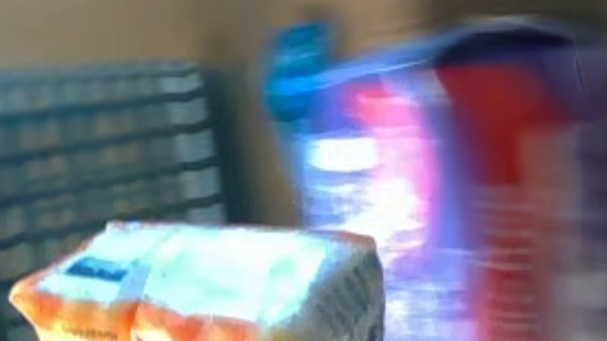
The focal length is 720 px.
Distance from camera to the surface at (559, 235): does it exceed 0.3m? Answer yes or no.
no
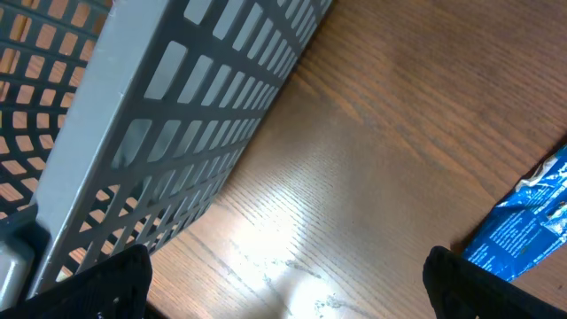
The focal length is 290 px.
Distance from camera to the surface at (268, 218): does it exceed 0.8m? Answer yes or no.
no
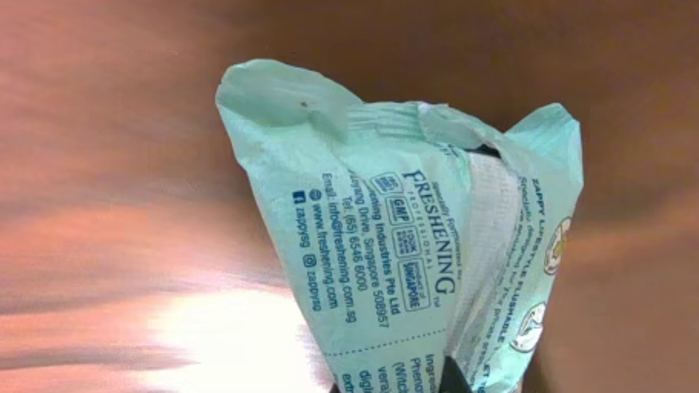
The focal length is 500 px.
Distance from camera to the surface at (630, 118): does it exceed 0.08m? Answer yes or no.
yes
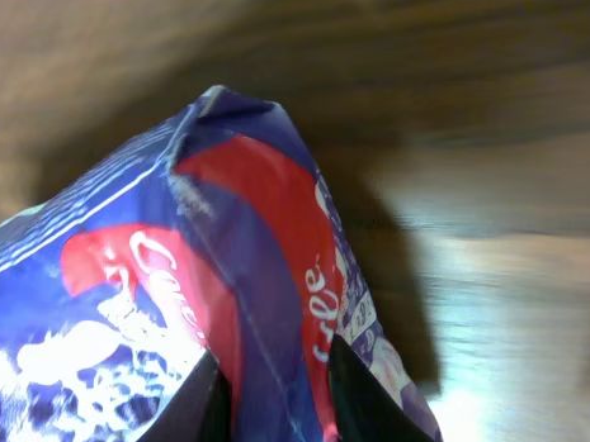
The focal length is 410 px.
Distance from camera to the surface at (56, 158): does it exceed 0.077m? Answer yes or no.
yes
